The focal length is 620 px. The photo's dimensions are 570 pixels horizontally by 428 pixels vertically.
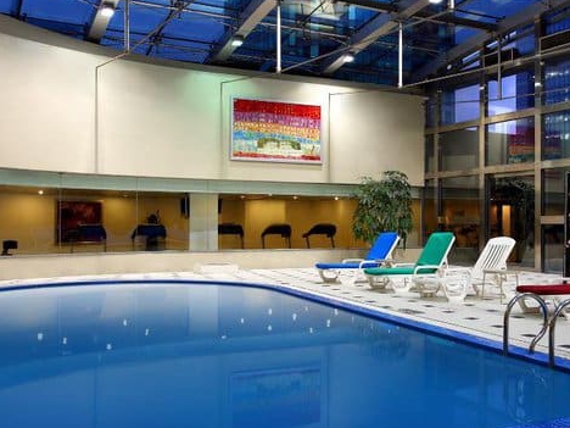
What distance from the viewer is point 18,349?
6.28m

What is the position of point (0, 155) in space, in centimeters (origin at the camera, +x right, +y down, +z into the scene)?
(-556, -115, 1265)

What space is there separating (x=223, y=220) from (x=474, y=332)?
33.9 feet

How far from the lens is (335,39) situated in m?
15.5

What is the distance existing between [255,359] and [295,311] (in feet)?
9.93

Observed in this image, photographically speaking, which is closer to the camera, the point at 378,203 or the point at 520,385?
the point at 520,385

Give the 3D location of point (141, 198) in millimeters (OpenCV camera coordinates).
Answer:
(-3371, -372, 15009)

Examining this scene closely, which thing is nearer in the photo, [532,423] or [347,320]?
[532,423]

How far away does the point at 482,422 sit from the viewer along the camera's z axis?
145 inches

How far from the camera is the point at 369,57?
16.7 m

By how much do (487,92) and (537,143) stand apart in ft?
7.62

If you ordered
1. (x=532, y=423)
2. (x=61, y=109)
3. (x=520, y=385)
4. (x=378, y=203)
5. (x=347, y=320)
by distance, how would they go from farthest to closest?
(x=378, y=203) > (x=61, y=109) > (x=347, y=320) > (x=520, y=385) > (x=532, y=423)

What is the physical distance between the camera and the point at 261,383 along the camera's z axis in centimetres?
472

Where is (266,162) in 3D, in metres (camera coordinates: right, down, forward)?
(-0.47, -1.31, 16.07)

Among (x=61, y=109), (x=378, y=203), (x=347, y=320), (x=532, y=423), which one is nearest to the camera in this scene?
(x=532, y=423)

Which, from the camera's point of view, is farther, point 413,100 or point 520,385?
point 413,100

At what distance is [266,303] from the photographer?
966 centimetres

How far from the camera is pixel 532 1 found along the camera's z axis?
1416 cm

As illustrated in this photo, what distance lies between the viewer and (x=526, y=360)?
5.15m

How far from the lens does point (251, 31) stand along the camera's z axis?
14610 mm

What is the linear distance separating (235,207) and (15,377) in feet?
36.7

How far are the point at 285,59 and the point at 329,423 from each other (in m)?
13.8

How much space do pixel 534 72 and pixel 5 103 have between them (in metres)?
11.6
